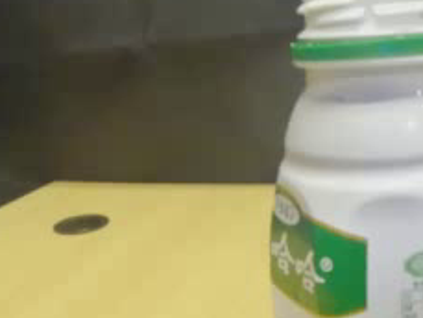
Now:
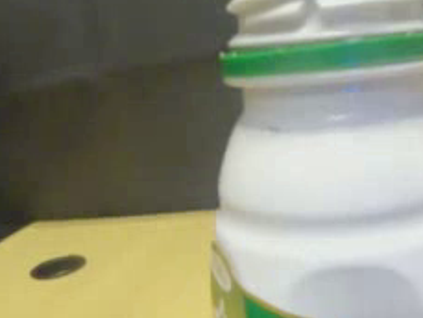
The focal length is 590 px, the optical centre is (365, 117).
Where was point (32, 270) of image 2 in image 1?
[54, 226]
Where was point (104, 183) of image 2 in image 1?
[130, 152]
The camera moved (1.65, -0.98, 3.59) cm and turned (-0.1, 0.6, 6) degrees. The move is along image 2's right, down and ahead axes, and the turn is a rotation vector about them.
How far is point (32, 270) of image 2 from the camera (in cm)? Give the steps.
Same point in image 1: (54, 226)
Lens distortion: too large to triangulate
Depth by eye ≈ 48.8 cm
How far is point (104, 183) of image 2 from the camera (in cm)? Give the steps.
Same point in image 1: (130, 152)
Lens distortion: too large to triangulate
Depth by eye ≈ 59.2 cm
